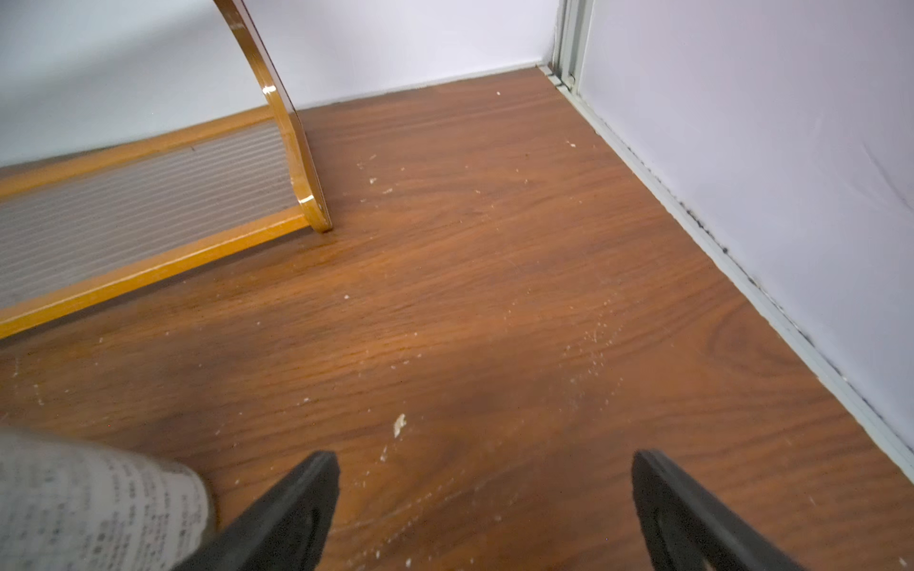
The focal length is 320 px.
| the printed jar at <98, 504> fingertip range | 120mm. |
